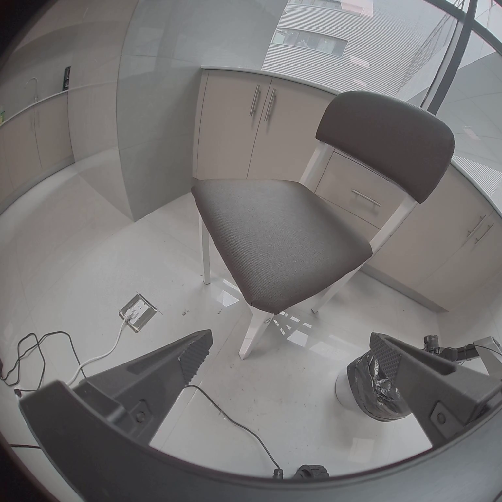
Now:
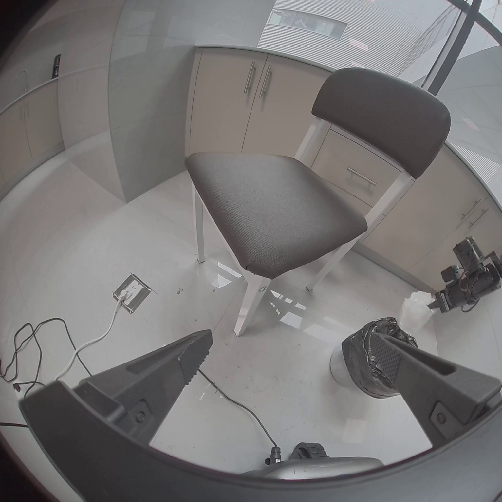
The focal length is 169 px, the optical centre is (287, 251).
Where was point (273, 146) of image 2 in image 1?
[279, 169]
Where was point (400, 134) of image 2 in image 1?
[404, 159]
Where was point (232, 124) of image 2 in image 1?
[239, 147]
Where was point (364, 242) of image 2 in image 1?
[370, 262]
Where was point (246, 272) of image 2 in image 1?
[251, 307]
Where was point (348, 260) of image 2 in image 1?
[355, 280]
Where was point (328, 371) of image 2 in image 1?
[333, 394]
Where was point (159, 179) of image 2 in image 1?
[167, 199]
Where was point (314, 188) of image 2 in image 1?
[319, 216]
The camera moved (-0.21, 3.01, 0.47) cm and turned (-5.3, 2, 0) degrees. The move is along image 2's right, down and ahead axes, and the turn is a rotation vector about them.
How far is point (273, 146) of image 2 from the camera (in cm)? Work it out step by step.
Same point in image 1: (279, 169)
Lens distortion: too large to triangulate
Depth by eye ≈ 75.0 cm
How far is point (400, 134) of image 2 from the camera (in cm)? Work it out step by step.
Same point in image 1: (404, 159)
Lens distortion: too large to triangulate
Depth by eye ≈ 30.5 cm
